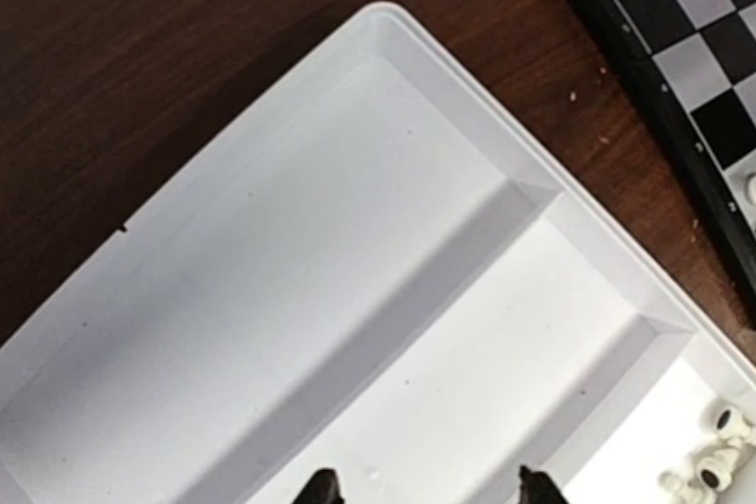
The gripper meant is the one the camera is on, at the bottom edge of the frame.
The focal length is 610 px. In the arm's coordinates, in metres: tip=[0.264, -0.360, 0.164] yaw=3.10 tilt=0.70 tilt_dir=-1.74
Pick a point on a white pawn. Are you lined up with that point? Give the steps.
White pawn: at (697, 499)
Where the gripper would land if it went straight down: (392, 409)
Error right in the image: about 0.133 m
Error up in the image: about -0.048 m
Image right, in the arm's axes = (cos(yaw), sin(yaw)) = (cos(3.10), sin(3.10)) = (-0.999, 0.042)
Image up, in the arm's axes = (-sin(yaw), cos(yaw)) = (-0.042, -0.999)
Move = error right * image right + error up * image up = 0.133 * (-0.999, 0.042) + (-0.048) * (-0.042, -0.999) = (-0.131, 0.054) m
Target = tip + move = (0.264, -0.360) + (-0.131, 0.054) = (0.133, -0.306) m
Distance to move = sqrt((-0.131)^2 + 0.054^2) = 0.142 m
Lined up (within 0.02 m)? 0.142 >= 0.02, so no
